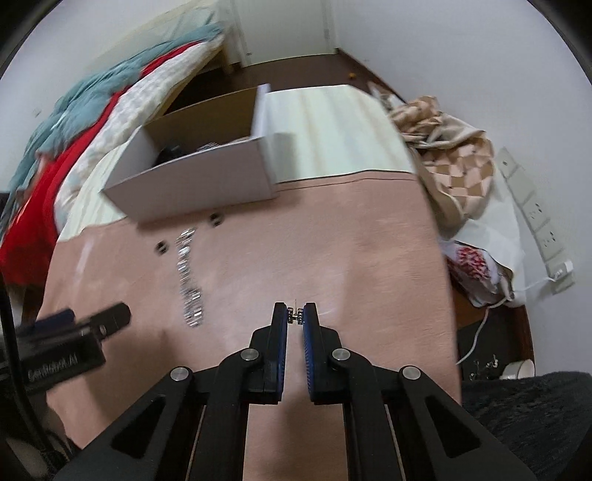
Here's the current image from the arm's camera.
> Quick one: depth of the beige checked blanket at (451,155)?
50.7 centimetres
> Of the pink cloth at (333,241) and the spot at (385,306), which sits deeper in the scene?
the pink cloth at (333,241)
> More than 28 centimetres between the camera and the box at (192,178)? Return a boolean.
false
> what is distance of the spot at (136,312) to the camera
17.7 centimetres
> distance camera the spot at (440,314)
14.5 centimetres
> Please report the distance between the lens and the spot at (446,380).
12.1 centimetres
